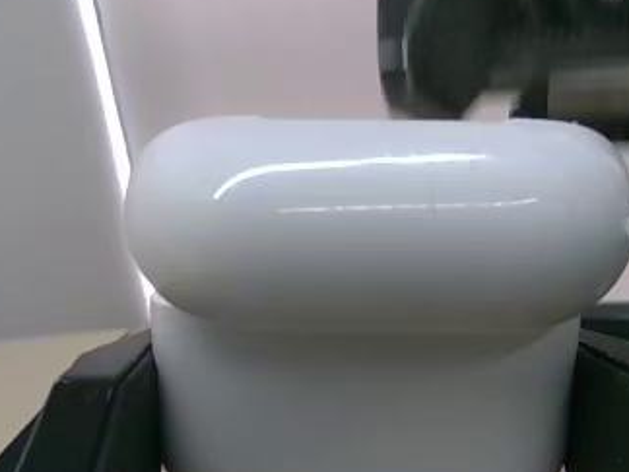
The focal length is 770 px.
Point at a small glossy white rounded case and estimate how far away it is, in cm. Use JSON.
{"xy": [375, 288], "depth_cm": 7.4}
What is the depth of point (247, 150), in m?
0.075
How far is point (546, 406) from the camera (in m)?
0.087
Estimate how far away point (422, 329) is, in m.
0.077
